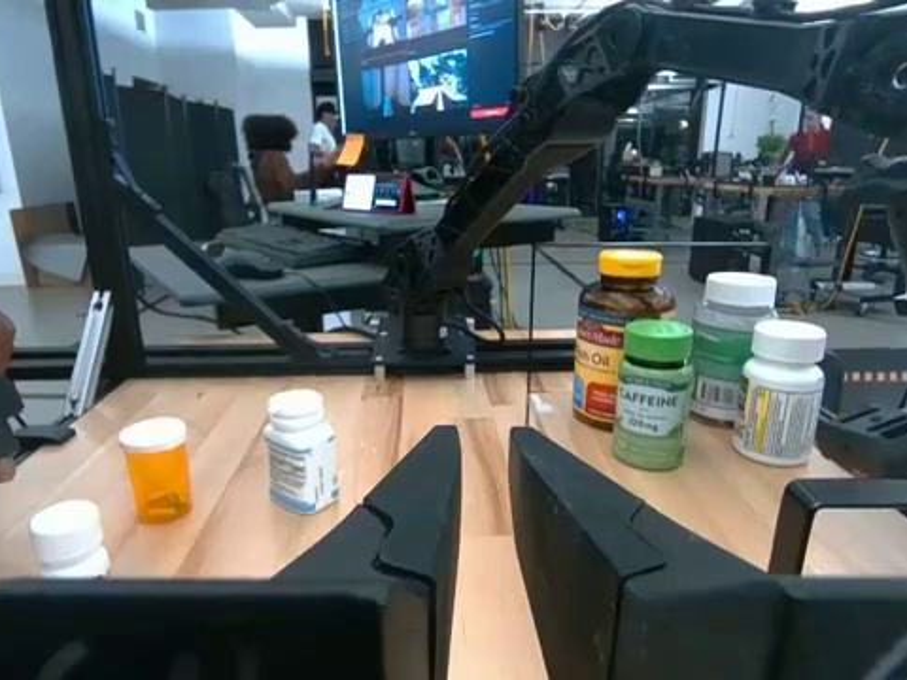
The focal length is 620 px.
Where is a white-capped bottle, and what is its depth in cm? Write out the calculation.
Location: (299, 435)
Edges: (295, 389), (306, 512)
Apparent span = √((306 - 295)² + (512 - 389)²) = 123 px
Real span ≈ 9.1 cm
Distance = focal length × real span / apparent span = 620 × 9.1 / 123 = 45.9 cm
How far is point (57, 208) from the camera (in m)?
4.558
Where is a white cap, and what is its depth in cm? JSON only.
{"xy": [787, 340], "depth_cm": 40.3}
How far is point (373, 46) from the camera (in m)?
1.340
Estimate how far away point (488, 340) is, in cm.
79.3
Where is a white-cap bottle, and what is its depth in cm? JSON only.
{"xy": [65, 526], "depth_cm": 32.7}
